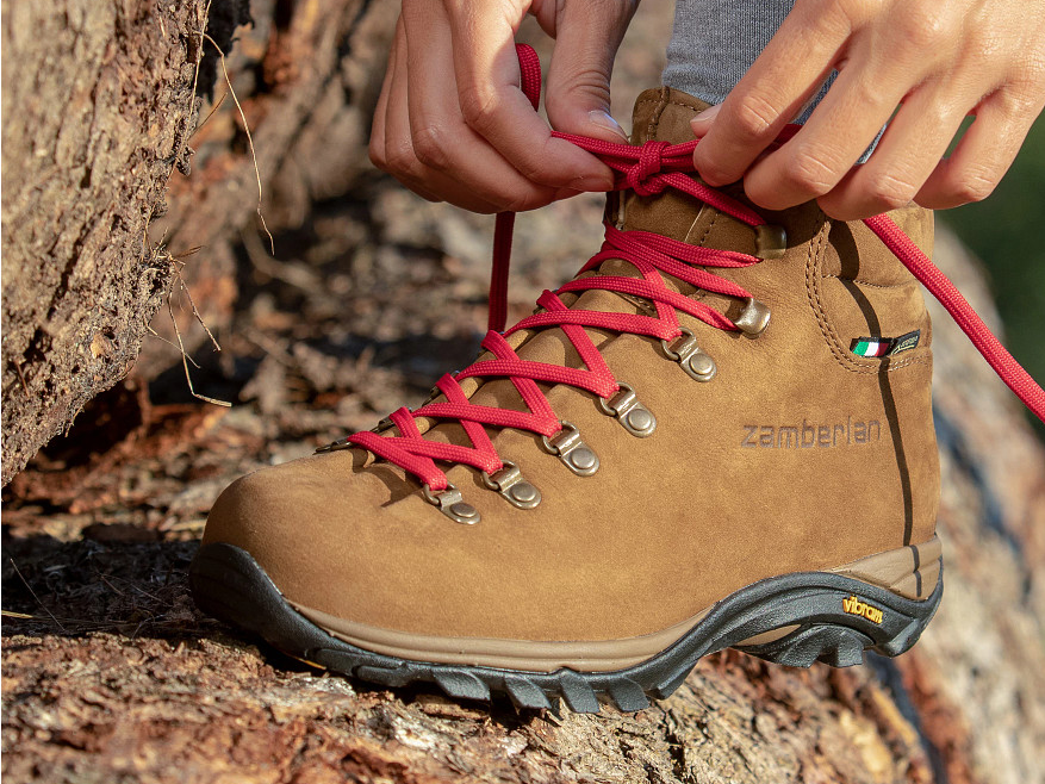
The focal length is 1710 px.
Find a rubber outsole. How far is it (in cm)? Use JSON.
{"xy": [584, 692], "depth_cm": 61.3}
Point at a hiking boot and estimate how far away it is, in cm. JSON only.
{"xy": [627, 470], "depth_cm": 62.8}
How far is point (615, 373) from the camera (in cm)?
64.2
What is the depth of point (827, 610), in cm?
66.6
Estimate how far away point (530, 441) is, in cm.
62.8
